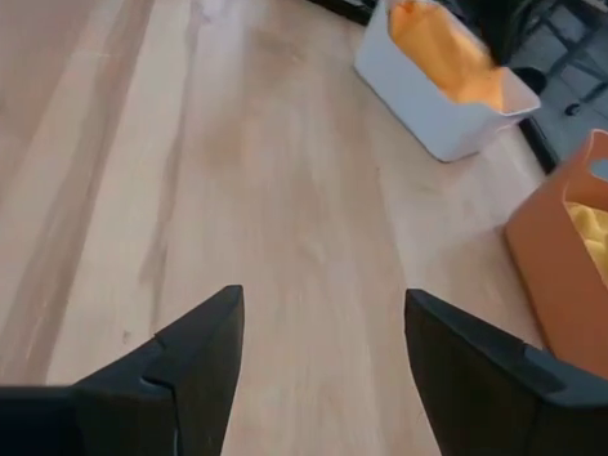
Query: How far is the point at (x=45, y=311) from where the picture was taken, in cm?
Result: approx. 20.3 centimeters
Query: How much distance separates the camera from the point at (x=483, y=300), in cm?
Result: approx. 36.5 centimeters
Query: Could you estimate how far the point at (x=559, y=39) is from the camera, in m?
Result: approx. 3.464 meters
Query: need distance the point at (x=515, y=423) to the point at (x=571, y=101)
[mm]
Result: approx. 4047 millimeters
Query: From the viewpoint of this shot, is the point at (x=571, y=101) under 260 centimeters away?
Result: no
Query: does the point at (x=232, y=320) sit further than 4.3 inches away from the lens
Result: no
